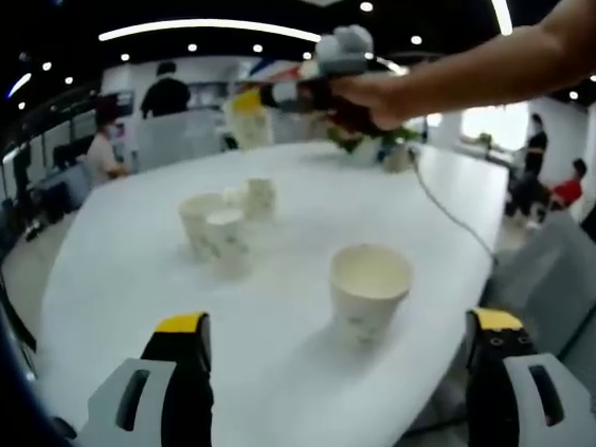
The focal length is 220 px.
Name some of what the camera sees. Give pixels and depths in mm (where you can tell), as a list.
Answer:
- cups [369, 291]: 160 mm
- counter [140, 276]

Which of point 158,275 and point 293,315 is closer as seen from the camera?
point 293,315

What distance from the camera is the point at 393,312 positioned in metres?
0.160

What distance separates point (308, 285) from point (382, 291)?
5.41 inches

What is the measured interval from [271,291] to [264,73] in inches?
227.21

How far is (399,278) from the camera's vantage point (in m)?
0.168

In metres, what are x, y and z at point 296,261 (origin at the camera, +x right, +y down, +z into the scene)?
(-0.002, 0.056, 0.329)

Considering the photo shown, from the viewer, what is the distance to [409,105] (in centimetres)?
20.8

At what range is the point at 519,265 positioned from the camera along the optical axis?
8.19 inches

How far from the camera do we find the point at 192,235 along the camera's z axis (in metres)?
0.305

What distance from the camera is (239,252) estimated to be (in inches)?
11.01

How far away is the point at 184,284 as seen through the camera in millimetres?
281

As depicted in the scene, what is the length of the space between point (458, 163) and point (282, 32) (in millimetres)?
3769

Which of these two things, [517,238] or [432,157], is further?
[517,238]

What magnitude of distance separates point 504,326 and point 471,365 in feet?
0.083

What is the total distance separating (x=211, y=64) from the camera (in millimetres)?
3787

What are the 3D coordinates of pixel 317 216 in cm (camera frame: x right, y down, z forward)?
(3.9, -1.5, 45.8)
